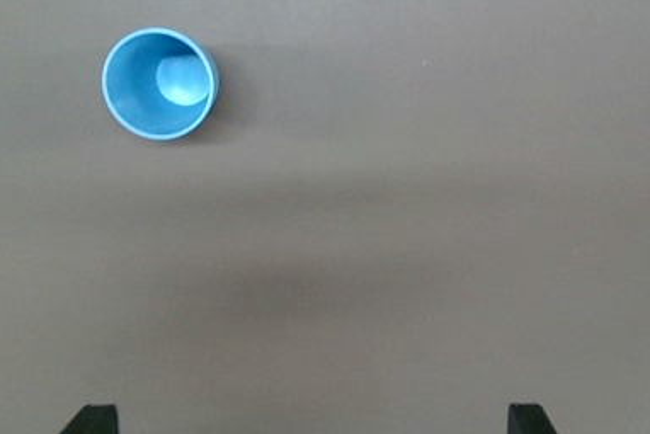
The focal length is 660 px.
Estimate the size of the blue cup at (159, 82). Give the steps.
Physical size ≈ 8.7 cm
Edge pixels: (119, 42), (199, 123)
Size in the image = √((199 - 119)² + (123 - 42)²) = 114 px
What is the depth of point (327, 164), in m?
0.592
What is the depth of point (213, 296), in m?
0.612
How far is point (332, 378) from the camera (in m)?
0.639
